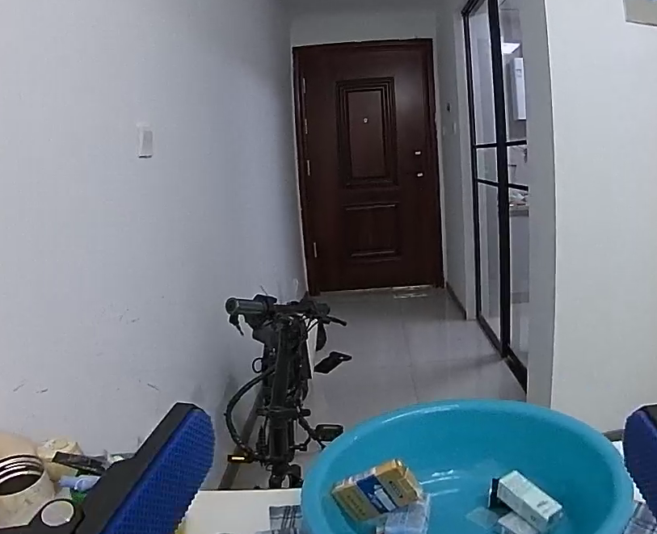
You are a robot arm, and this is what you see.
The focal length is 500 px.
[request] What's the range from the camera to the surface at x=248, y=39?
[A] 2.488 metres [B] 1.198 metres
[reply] [A] 2.488 metres
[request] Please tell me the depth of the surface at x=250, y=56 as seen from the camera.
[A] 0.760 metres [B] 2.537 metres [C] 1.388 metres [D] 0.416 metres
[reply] [B] 2.537 metres
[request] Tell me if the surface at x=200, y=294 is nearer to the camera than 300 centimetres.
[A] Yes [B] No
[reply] [A] Yes
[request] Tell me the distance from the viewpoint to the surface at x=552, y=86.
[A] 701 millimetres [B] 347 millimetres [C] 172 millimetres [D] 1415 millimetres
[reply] [D] 1415 millimetres
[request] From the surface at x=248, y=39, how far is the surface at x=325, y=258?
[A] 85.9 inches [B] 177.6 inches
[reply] [A] 85.9 inches
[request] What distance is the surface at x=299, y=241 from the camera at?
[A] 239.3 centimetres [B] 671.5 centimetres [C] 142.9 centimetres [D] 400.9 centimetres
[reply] [D] 400.9 centimetres
